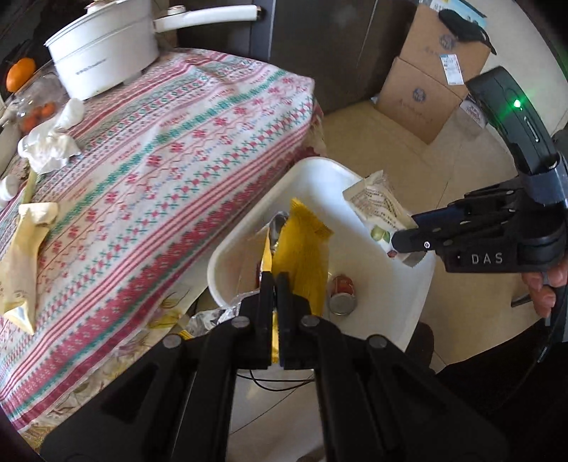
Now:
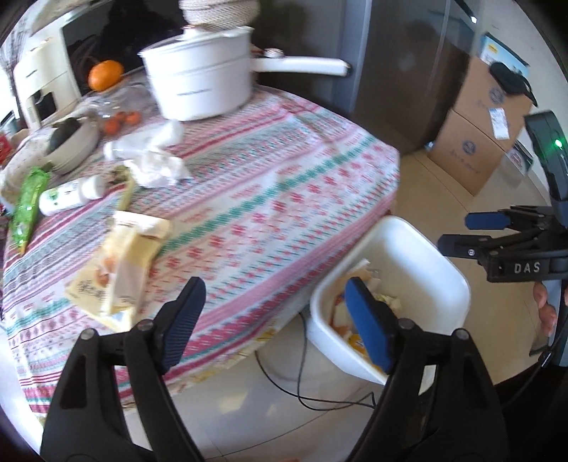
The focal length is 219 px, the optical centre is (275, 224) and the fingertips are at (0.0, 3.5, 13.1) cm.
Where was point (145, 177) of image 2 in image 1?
[38, 164]
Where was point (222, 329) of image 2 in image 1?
[97, 317]
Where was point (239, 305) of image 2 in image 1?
[107, 287]
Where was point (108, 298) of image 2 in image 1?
[5, 295]
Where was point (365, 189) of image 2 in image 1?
[265, 123]
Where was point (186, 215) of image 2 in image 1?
[71, 193]
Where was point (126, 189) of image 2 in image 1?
[28, 181]
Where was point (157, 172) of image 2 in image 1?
[47, 154]
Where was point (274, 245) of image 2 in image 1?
[143, 206]
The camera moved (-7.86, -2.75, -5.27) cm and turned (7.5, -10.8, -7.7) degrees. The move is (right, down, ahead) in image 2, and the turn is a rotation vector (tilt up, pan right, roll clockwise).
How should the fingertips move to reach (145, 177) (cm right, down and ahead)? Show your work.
Same point in image 1: (38, 164)
Lens distortion: too large to triangulate
Depth ≈ 25.5 cm
Right of the camera ≈ -17.6 cm
Down from the camera ≈ -6.3 cm
Offset = (right, down, depth) - fingertips = (-17.6, -6.3, 25.5) - (0.0, 3.5, 13.1) = (-17.6, -9.8, 12.4) cm
Is that point where the fingertips would close? no
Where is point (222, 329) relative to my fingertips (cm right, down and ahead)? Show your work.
Same point in image 1: (97, 317)
Lens distortion: too large to triangulate
Depth ≈ 18.7 cm
Right of the camera ≈ -5.0 cm
Down from the camera ≈ 10.0 cm
Offset = (right, down, depth) - fingertips = (-5.0, 10.0, 18.7) - (0.0, 3.5, 13.1) = (-5.0, 6.5, 5.6) cm
Is that point where the fingertips would close? no
